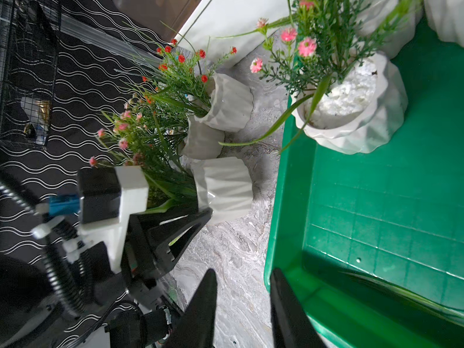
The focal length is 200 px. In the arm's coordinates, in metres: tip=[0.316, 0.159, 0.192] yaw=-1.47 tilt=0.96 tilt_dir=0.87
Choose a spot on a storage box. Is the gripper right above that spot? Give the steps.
Storage box: pixel (398, 224)
Going straight down, the gripper lands at: (361, 238)
Offset right in the image: about 0.035 m
Offset up in the image: about 0.018 m
Image right, in the arm's axes = (cos(yaw), sin(yaw)) = (cos(-1.47), sin(-1.47)) = (0.101, -0.995)
Image up, in the arm's axes = (-sin(yaw), cos(yaw)) = (0.995, 0.101)
Move = offset right * image right + offset up * image up = 0.035 * (0.101, -0.995) + 0.018 * (0.995, 0.101) = (0.021, -0.033) m
Goal = tip + move = (0.316, 0.159) + (0.021, -0.033) = (0.337, 0.126) m
Length of the move = sqrt(0.021^2 + (-0.033)^2) = 0.039 m
Lined up (within 0.02 m)? 0.039 >= 0.02, so no
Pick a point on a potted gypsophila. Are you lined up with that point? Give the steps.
Potted gypsophila: pixel (224, 187)
Going straight down, the gripper lands at: (361, 238)
Offset right in the image: about -0.141 m
Offset up in the image: about 0.054 m
Image right, in the arm's axes = (cos(yaw), sin(yaw)) = (cos(-1.47), sin(-1.47)) = (0.101, -0.995)
Image up, in the arm's axes = (-sin(yaw), cos(yaw)) = (0.995, 0.101)
Move = offset right * image right + offset up * image up = -0.141 * (0.101, -0.995) + 0.054 * (0.995, 0.101) = (0.039, 0.146) m
Goal = tip + move = (0.316, 0.159) + (0.039, 0.146) = (0.355, 0.305) m
Length of the move = sqrt(0.039^2 + 0.146^2) = 0.151 m
Lined up (within 0.02 m)? 0.151 >= 0.02, so no
